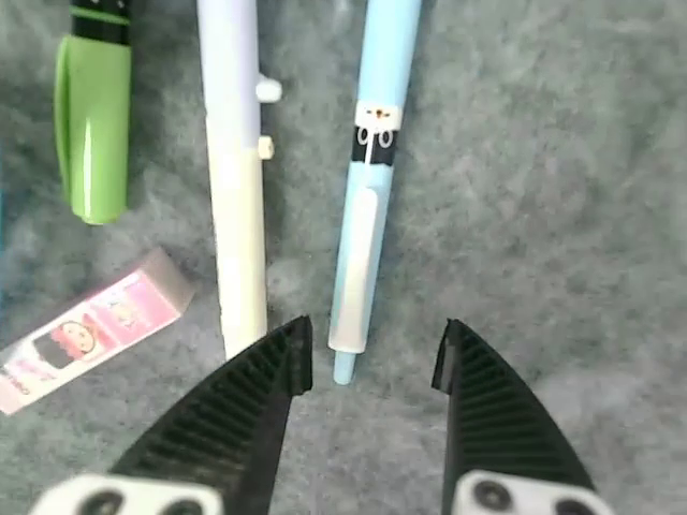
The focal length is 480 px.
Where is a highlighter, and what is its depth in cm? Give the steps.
Location: (93, 56)
Edges: (53, 110), (128, 112)
Size in pixels = √((128 − 53)² + (112 − 110)²) = 75 px
True size ≈ 1.6 cm
Depth = focal length × true size / size in pixels = 480 × 1.6 / 75 = 10.2 cm
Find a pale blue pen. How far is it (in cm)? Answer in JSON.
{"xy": [392, 20], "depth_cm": 10.3}
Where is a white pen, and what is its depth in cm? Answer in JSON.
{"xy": [234, 88], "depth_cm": 10.6}
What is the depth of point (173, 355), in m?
0.14
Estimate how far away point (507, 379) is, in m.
0.11
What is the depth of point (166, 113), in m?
0.12
